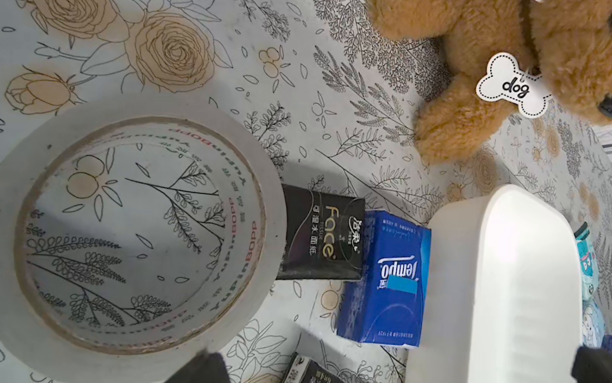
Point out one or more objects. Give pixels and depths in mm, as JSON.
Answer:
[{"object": "tape roll", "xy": [124, 245], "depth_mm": 194}]

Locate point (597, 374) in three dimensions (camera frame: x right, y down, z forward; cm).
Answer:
(6.3, 3.8, 7.4)

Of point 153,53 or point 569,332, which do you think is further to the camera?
point 569,332

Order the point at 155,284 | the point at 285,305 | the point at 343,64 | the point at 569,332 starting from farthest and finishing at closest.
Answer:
1. the point at 569,332
2. the point at 343,64
3. the point at 285,305
4. the point at 155,284

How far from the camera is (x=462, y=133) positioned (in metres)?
0.272

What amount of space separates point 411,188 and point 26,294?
0.227m

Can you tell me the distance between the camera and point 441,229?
26.0 cm

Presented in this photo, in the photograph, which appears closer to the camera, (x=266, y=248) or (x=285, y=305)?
(x=266, y=248)

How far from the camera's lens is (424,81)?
30.8 centimetres

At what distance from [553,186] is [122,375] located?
46.7 centimetres

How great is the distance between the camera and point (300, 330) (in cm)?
23.5

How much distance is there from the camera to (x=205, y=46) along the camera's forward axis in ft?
0.712

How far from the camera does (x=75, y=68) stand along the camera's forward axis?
0.620ft

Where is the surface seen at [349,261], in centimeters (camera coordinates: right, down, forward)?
(2.8, 3.9, 22.7)

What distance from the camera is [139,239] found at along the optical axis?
0.198 m

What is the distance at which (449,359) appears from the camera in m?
0.224

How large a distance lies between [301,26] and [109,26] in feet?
0.346

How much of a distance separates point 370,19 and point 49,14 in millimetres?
190
